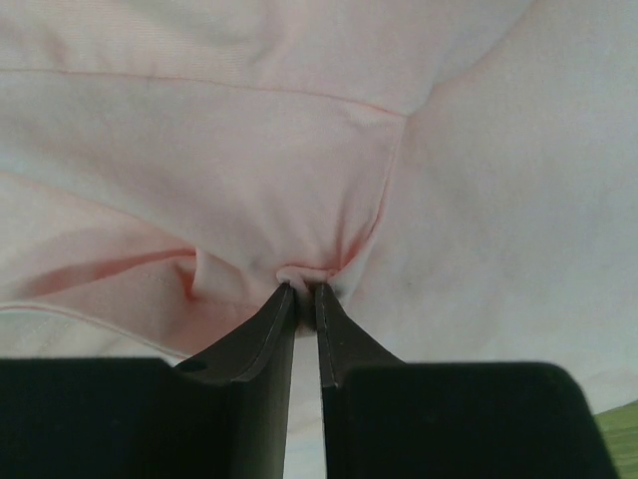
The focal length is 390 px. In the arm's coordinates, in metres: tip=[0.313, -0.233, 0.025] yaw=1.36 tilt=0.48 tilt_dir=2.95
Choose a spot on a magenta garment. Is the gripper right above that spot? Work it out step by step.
Magenta garment: at (431, 157)
Where the gripper would land: (304, 293)
Offset right in the image: about 0.044 m
Offset up in the image: about 0.051 m
Image right, in the arm's axes = (cos(yaw), sin(yaw)) = (cos(1.36), sin(1.36)) = (0.209, 0.978)
Image up, in the arm's axes = (-sin(yaw), cos(yaw)) = (-0.978, 0.209)
Move = offset right * image right + offset up * image up = 0.044 * (0.209, 0.978) + 0.051 * (-0.978, 0.209) = (-0.041, 0.054) m
Goal = tip + move = (0.313, -0.233) + (-0.041, 0.054) = (0.272, -0.179) m
Distance to move = sqrt((-0.041)^2 + 0.054^2) = 0.068 m
Lined up (within 0.02 m)? 0.068 >= 0.02, so no
